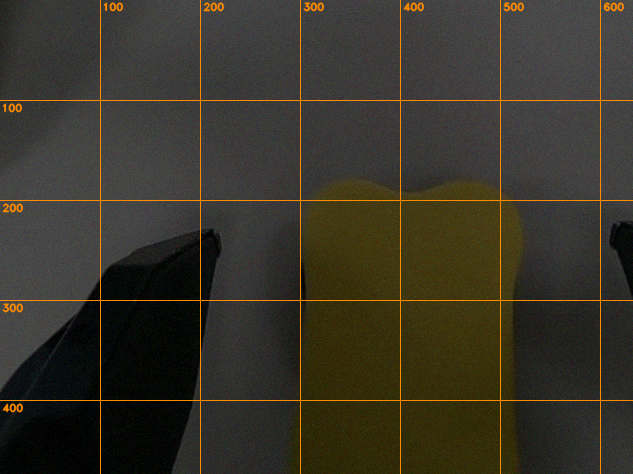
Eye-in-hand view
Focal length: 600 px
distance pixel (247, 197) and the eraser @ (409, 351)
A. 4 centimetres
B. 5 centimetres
B. 5 centimetres
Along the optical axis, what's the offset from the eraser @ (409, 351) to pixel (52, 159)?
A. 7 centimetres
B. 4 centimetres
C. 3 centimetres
B. 4 centimetres
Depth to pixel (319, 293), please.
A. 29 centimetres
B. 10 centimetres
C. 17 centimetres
B. 10 centimetres
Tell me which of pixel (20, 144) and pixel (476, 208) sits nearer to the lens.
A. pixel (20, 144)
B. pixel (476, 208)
B. pixel (476, 208)
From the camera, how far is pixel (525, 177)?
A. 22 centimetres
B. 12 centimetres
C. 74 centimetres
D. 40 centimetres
B. 12 centimetres
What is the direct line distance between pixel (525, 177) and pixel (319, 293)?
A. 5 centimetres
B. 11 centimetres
A. 5 centimetres
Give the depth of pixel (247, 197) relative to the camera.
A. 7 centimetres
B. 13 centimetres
B. 13 centimetres
